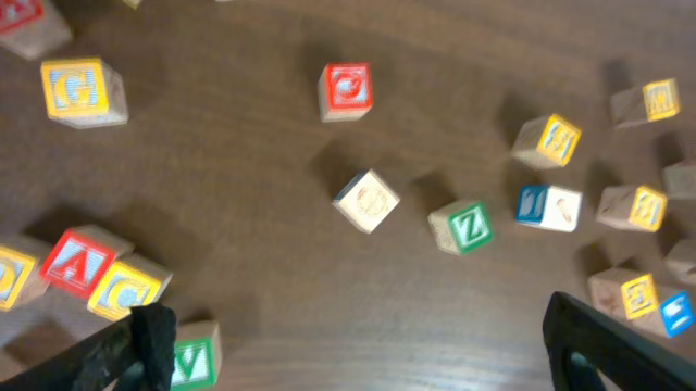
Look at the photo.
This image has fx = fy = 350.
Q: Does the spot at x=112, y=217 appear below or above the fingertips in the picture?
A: above
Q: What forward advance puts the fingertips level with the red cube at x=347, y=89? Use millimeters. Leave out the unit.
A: 175
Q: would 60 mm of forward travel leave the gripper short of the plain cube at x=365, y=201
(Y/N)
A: Y
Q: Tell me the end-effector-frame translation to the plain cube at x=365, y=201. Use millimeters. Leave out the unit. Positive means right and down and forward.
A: (+12, +36, +143)
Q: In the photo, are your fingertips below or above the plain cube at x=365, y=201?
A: below
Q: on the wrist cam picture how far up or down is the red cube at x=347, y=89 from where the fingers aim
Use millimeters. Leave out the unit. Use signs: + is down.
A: -32
